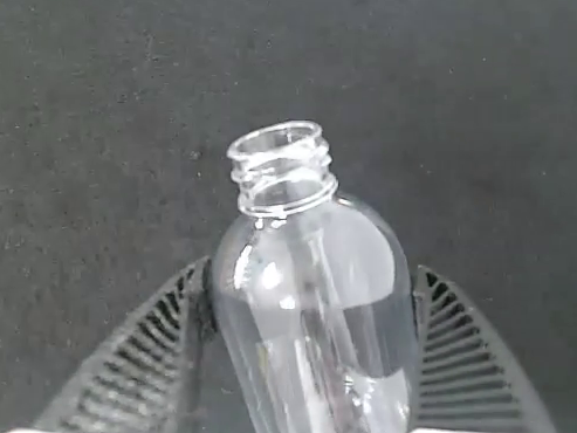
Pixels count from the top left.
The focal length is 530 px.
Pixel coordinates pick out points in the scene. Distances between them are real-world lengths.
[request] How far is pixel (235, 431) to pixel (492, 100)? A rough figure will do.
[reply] 21cm.
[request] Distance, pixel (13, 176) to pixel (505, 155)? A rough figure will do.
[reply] 26cm.
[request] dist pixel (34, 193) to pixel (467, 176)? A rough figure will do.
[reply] 23cm.
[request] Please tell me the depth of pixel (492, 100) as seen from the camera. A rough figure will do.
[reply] 28cm.
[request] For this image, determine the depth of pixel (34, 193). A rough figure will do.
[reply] 29cm.
